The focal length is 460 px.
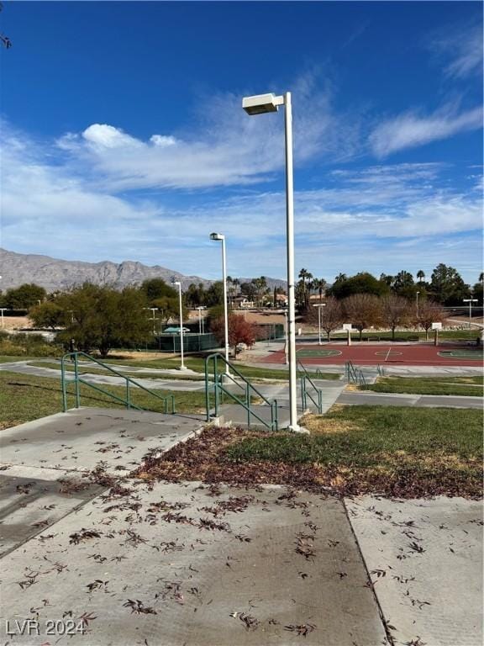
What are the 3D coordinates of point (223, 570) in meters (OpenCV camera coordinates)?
(-0.13, 1.74, 3.24)

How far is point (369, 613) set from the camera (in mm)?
2803

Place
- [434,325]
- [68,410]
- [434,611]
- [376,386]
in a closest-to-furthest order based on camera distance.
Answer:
[434,611]
[68,410]
[376,386]
[434,325]

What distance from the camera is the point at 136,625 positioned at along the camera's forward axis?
2.67m

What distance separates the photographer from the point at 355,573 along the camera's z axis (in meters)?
3.22

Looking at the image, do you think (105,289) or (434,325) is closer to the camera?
(105,289)

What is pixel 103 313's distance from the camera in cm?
4119

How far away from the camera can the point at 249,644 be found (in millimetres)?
2529

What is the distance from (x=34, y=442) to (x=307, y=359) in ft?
128

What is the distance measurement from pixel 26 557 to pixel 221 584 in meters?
1.47

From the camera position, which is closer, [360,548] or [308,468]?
[360,548]

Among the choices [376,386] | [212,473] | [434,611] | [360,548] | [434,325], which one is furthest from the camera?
[434,325]

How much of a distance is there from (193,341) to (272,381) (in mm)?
30396

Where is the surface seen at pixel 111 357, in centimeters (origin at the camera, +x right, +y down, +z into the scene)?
(-1194, 311, 4212)

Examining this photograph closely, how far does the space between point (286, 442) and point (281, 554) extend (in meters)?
3.04

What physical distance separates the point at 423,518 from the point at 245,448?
2.48 metres

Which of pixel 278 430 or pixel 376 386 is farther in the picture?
pixel 376 386

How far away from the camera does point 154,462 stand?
5.45 meters

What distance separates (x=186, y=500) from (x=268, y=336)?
67.6m

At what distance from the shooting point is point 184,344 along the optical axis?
50781 mm

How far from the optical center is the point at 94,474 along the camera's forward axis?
498 cm

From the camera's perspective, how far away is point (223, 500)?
4438 millimetres

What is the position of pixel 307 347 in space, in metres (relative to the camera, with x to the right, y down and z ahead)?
(8.33, 3.13, 58.22)
